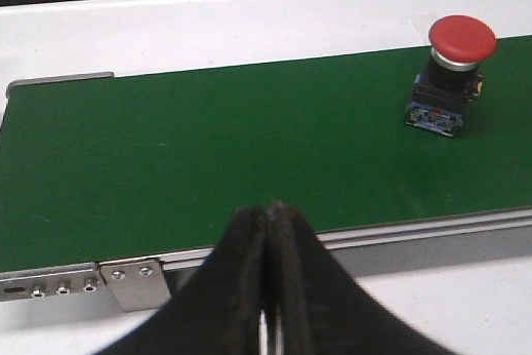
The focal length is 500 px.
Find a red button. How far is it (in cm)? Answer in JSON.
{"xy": [463, 39], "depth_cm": 30.0}
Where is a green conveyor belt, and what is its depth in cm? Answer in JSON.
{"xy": [137, 165], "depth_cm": 32.8}
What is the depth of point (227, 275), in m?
0.079
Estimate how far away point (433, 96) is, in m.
0.320
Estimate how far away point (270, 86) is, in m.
0.372
